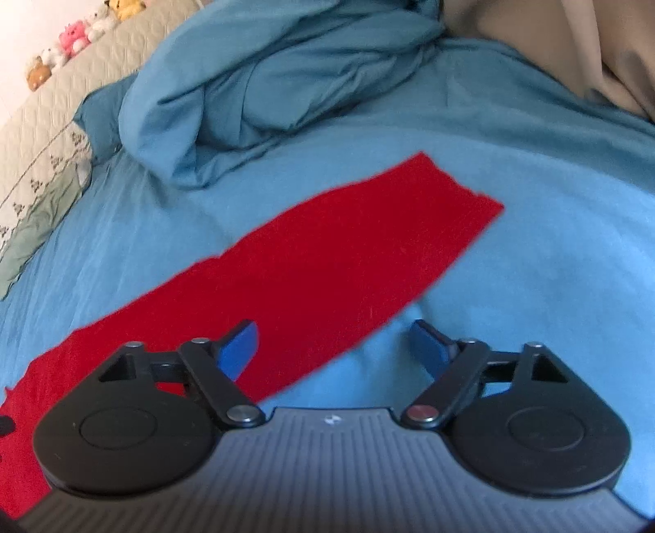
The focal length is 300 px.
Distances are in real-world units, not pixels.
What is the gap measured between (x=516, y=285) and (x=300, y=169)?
0.603 feet

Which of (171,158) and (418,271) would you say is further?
(171,158)

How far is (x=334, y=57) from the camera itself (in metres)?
0.296

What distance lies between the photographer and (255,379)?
12.9 cm

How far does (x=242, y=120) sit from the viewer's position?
0.293m

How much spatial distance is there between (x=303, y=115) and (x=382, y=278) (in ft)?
0.711

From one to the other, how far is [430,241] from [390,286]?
1.28 inches

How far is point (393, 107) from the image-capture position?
0.871ft

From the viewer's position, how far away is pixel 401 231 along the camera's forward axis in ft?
0.538

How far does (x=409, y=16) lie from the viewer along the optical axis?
12.43 inches

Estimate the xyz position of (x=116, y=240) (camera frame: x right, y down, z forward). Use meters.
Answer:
(-0.245, -0.021, 0.281)

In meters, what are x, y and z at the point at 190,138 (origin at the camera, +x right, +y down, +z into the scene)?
(-0.143, -0.121, 0.266)

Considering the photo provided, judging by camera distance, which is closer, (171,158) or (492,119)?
(492,119)

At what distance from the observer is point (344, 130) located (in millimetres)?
262

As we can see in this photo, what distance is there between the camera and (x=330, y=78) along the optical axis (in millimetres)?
297

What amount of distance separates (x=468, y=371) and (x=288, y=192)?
183 mm

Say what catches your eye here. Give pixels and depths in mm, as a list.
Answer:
- red cloth [327,254]: 172 mm
- bunched blue duvet [278,90]: 283 mm

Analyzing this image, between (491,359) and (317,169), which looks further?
(317,169)
